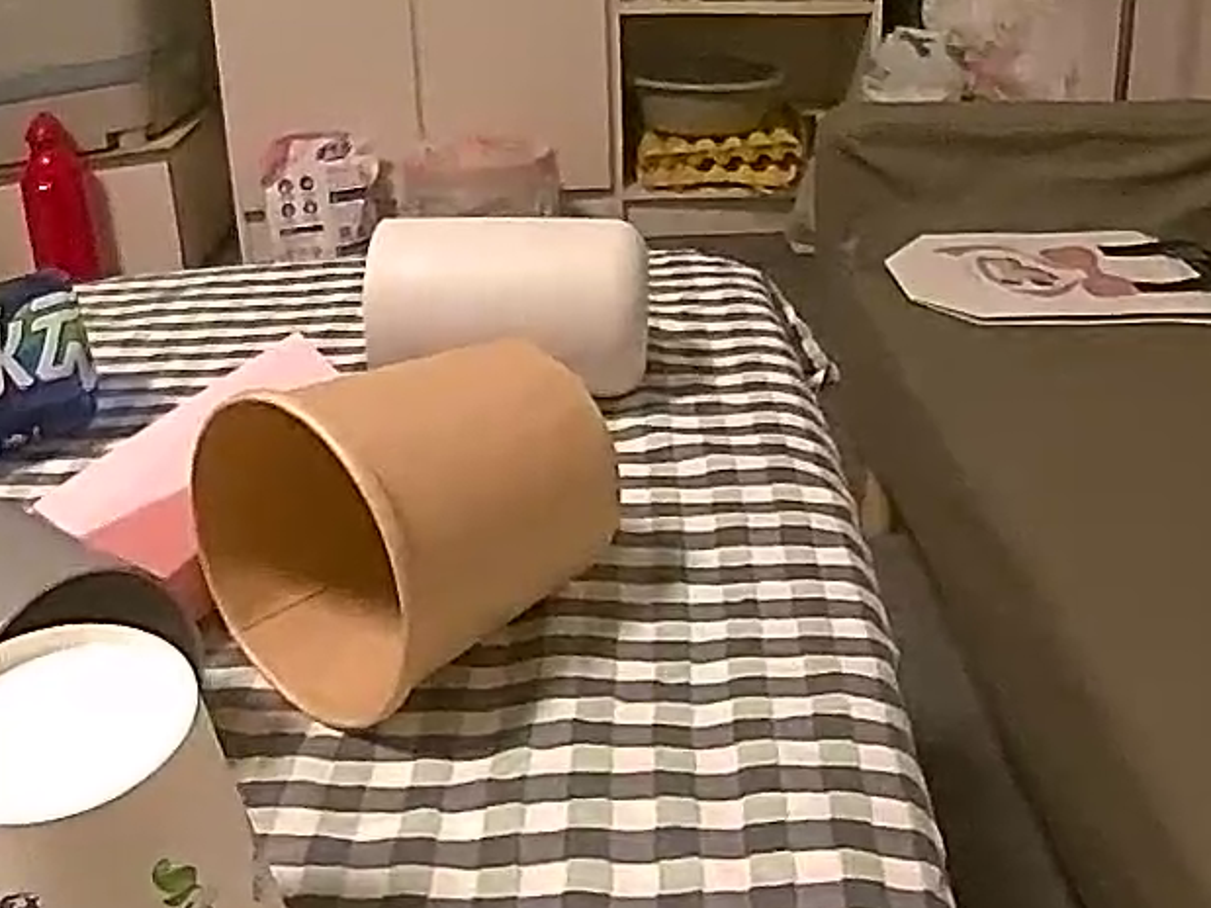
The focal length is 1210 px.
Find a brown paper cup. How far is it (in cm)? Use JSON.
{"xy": [411, 490], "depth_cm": 26.9}
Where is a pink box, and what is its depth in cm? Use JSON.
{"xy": [128, 499], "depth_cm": 31.5}
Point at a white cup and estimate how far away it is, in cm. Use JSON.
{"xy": [73, 781], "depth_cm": 17.5}
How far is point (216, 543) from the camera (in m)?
0.320
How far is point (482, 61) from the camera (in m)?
1.935
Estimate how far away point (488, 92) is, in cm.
196.8
